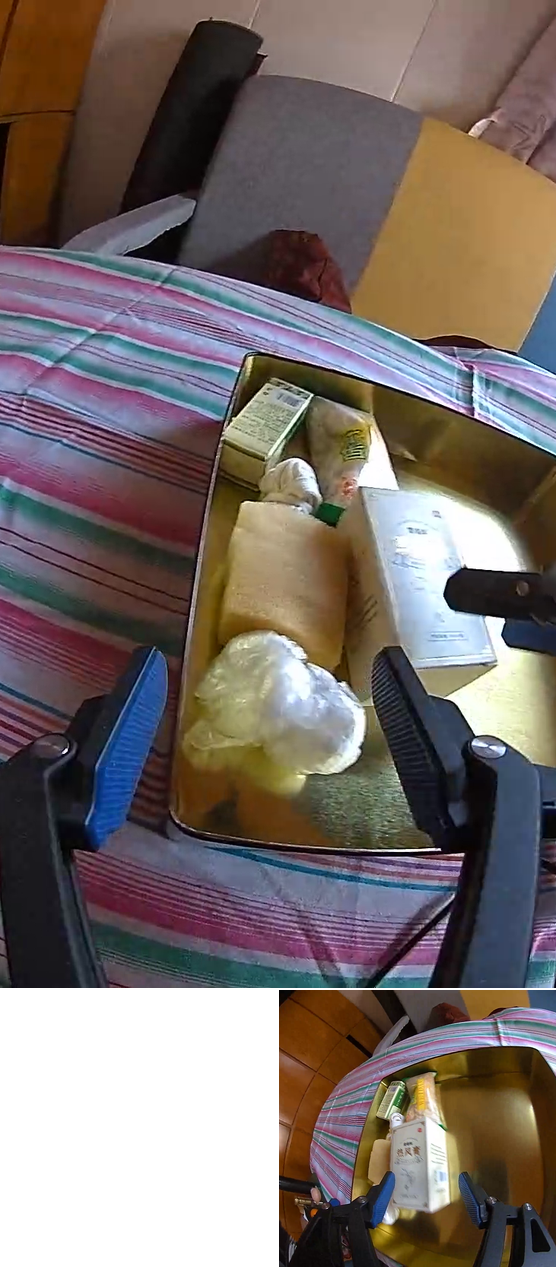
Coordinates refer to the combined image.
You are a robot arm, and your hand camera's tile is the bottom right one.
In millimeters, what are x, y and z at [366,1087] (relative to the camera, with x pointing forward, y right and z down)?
(382, -163, -131)

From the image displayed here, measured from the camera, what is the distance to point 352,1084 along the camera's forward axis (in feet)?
1.57

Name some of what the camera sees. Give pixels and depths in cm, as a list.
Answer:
- white box (420,1165): 12.6 cm

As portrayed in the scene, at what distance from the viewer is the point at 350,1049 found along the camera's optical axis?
0.83 m

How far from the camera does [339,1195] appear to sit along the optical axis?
0.27 metres

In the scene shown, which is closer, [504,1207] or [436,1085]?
[504,1207]

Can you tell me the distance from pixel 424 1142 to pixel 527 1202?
5.58 inches

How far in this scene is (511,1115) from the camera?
0.14 metres

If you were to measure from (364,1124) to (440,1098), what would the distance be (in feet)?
0.43

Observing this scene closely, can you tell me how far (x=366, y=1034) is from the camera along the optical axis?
35.45 inches

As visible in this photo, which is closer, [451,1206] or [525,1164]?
[525,1164]

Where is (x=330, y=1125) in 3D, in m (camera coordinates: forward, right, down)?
(0.465, -0.367, -0.021)

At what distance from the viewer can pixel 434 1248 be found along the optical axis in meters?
0.12

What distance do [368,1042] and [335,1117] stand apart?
2.864ft

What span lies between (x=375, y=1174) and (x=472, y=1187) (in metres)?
0.14

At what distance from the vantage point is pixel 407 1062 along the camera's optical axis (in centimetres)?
30.8

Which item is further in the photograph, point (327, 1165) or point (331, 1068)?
point (331, 1068)

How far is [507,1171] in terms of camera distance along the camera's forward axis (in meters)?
0.12
